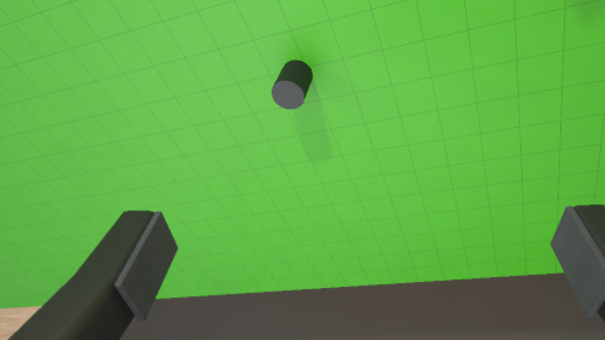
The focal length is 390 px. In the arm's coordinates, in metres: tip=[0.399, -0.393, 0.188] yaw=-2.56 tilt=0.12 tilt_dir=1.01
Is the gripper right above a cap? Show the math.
Cap: pixel (292, 85)
Spot straight below the gripper: (384, 39)
Error right in the image ≈ -0.044 m
Error up in the image ≈ -0.016 m
Image right, in the arm's axes = (cos(yaw), sin(yaw)) = (cos(-2.56), sin(-2.56)) = (-0.836, -0.549)
Image up, in the arm's axes = (-sin(yaw), cos(yaw)) = (0.549, -0.836)
Move = error right * image right + error up * image up = -0.044 * (-0.836, -0.549) + (-0.016) * (0.549, -0.836) = (0.028, 0.038) m
Goal = tip + move = (0.399, -0.393) + (0.028, 0.038) = (0.427, -0.355) m
Length of the move = sqrt(0.028^2 + 0.038^2) = 0.047 m
Lined up (within 0.02 m)? 0.047 >= 0.02, so no
